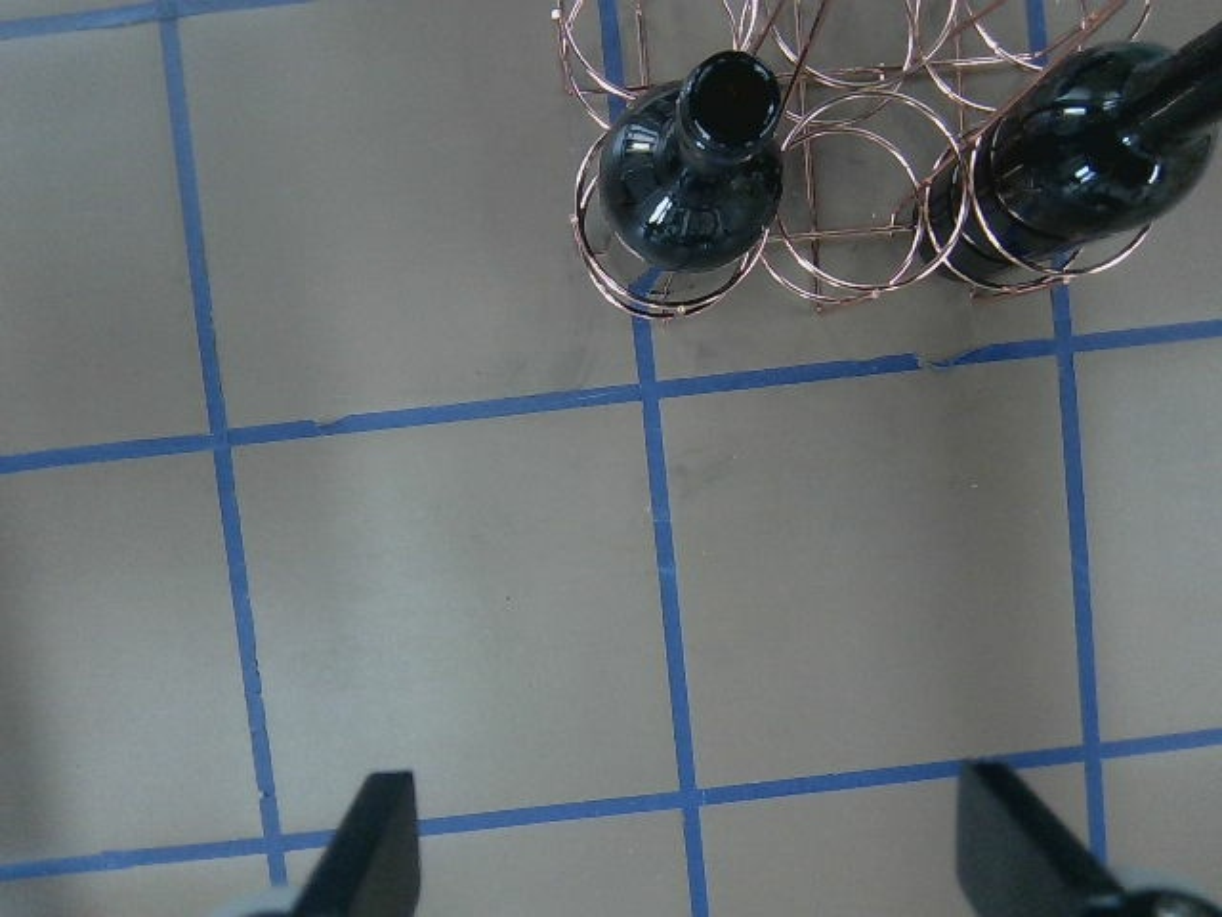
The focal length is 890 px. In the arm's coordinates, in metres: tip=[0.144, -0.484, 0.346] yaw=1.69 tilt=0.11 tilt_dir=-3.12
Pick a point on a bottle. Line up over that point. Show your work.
Bottle: at (684, 132)
Going straight down, the gripper lands at: (633, 556)
Error right in the image ≈ 0.012 m
Error up in the image ≈ 0.150 m
Image right, in the arm's axes = (cos(yaw), sin(yaw)) = (cos(1.69), sin(1.69)) = (-0.119, 0.993)
Image up, in the arm's axes = (-sin(yaw), cos(yaw)) = (-0.993, -0.119)
Move = error right · image right + error up · image up = 0.012 · (-0.119, 0.993) + 0.150 · (-0.993, -0.119) = (-0.150, -0.006) m
New position = tip + move = (0.144, -0.484) + (-0.150, -0.006) = (-0.006, -0.490) m
Length of the move = √((-0.150)² + (-0.006)²) = 0.150 m
Lined up before moving (within 0.02 m)? 0.150 ≥ 0.02, so no
